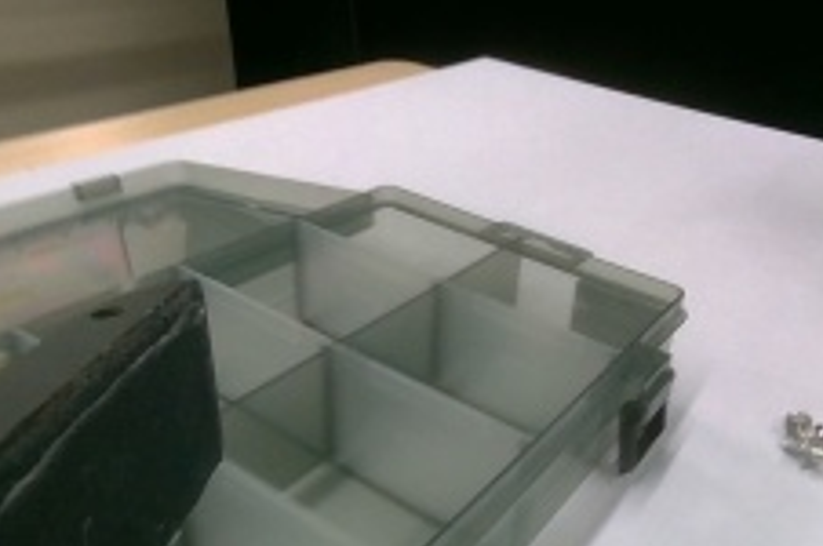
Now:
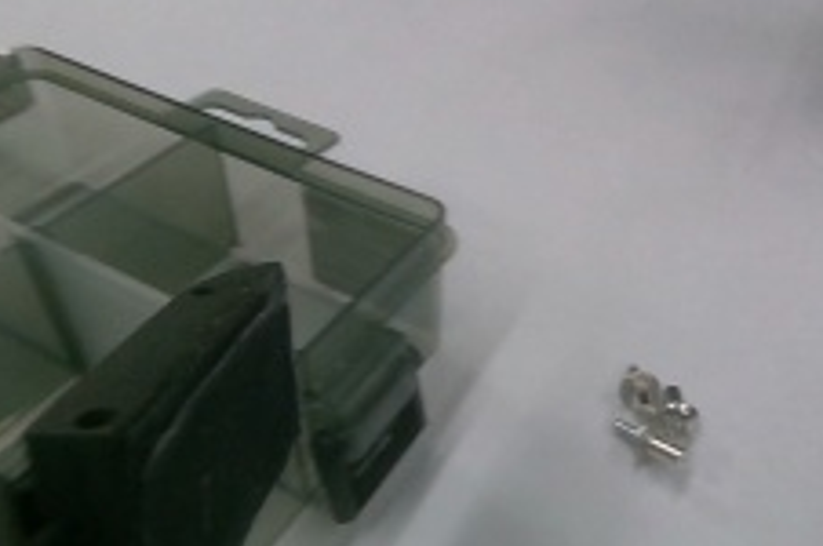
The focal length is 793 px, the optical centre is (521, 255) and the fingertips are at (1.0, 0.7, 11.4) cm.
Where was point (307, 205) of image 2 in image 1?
[578, 291]
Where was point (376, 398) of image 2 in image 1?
[656, 390]
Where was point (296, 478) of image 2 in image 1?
[592, 447]
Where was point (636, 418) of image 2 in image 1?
[798, 440]
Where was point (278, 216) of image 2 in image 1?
[547, 301]
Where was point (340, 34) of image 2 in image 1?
[540, 202]
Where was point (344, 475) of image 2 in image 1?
[636, 433]
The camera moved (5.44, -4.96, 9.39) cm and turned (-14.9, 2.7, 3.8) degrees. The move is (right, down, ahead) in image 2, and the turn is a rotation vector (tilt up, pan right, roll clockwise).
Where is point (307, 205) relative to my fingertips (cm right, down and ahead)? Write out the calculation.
Match in image 1: (578, 291)
Lens distortion: small
Without the rotation = (578, 291) rotated by (14.9, -2.7, -3.8) degrees = (537, 80)
Disparity in x = 537 - 307 = 230 px
Pixels from centre = 537 - 521 = 16 px
Depth = (focal length * move right - pixels from centre * move ahead) / disparity = (793 * 5.44 - 16 * 9.39) / 230 = (4313.92 - 150.24) / 230 = 4163.68 / 230 = 18.1 cm
Right of the camera = (x - centre x) * depth / focal length = (307 - 521) * 18.1 / 793 = -4.9 cm
Down from the camera = (y - centre y) * depth / focal length = (205 - 255) * 18.1 / 793 = -1.1 cm
From the fingertips = (right, down, depth) - fingertips = (-4.9, -1.1, 18.1) - (1.0, 0.7, 11.4) = (-5.9, -1.8, 6.7) cm
Is that point where the fingertips would close? no
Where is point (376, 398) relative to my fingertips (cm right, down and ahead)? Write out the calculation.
Match in image 1: (656, 390)
Lens distortion: small
Without the rotation = (656, 390) rotated by (14.9, -2.7, -3.8) degrees = (618, 174)
Disparity in x = 618 - 376 = 242 px
Pixels from centre = 618 - 521 = 97 px
Depth = (focal length * move right - pixels from centre * move ahead) / disparity = (793 * 5.44 - 97 * 9.39) / 242 = (4313.92 - 910.83) / 242 = 3403.09 / 242 = 14.1 cm
Right of the camera = (x - centre x) * depth / focal length = (376 - 521) * 14.1 / 793 = -2.6 cm
Down from the camera = (y - centre y) * depth / focal length = (398 - 255) * 14.1 / 793 = 2.5 cm
From the fingertips = (right, down, depth) - fingertips = (-2.6, 2.5, 14.1) - (1.0, 0.7, 11.4) = (-3.6, 1.8, 2.7) cm
Is that point where the fingertips would close? no
